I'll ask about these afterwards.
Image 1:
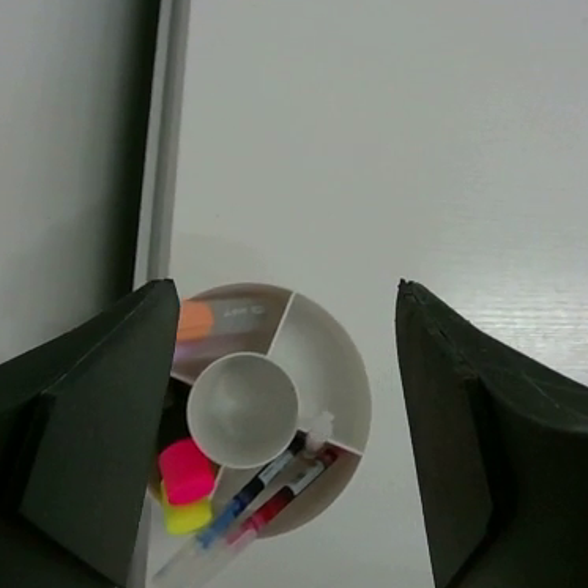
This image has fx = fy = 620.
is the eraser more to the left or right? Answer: left
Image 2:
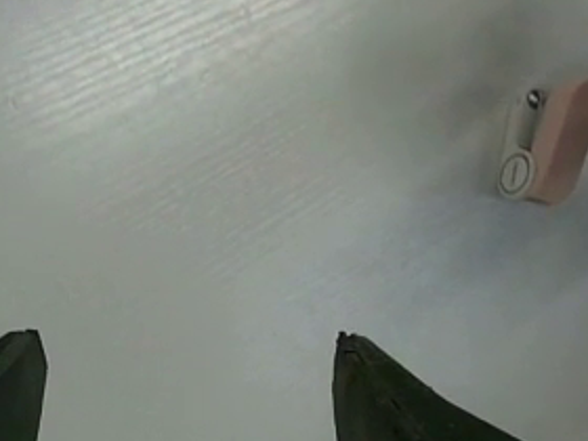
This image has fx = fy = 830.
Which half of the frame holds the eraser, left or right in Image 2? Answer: right
